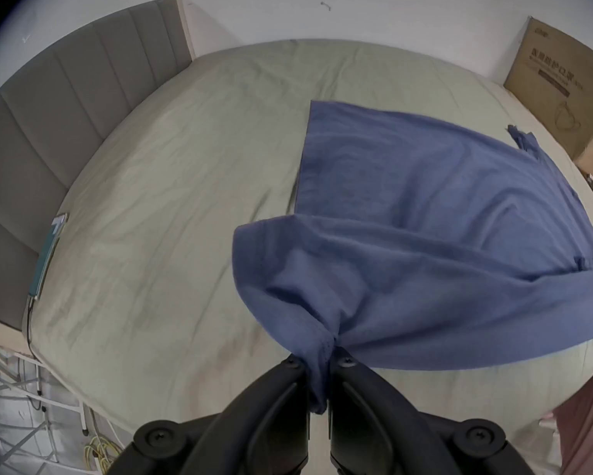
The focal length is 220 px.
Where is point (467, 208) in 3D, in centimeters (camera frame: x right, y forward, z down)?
(18.6, 19.3, -3.7)

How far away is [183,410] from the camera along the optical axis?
0.120 metres

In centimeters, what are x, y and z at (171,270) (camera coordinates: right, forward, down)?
(-11.9, 18.6, 2.9)

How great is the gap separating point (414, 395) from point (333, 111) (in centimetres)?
35.7

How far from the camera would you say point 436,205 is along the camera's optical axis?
0.198 meters

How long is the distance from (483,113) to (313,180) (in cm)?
49.2

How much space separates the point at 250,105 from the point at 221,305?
0.326m

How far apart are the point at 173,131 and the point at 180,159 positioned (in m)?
0.104

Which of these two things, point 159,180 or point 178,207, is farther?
point 159,180

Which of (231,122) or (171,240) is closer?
(171,240)

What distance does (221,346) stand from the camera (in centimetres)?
14.8

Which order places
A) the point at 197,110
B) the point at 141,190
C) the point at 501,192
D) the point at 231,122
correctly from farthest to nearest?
the point at 197,110, the point at 231,122, the point at 141,190, the point at 501,192

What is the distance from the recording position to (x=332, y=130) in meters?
0.271

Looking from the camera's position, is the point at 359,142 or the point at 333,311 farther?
the point at 359,142

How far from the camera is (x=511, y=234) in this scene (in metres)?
0.171

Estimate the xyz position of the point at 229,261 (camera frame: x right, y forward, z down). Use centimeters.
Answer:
(-5.9, 18.6, 2.0)

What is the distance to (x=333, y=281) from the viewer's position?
153mm

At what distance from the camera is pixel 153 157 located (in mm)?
292

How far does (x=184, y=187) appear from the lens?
24.3cm

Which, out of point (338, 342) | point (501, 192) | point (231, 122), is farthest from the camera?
point (231, 122)

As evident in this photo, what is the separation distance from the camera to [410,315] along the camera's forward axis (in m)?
0.138

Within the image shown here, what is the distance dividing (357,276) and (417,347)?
0.231ft
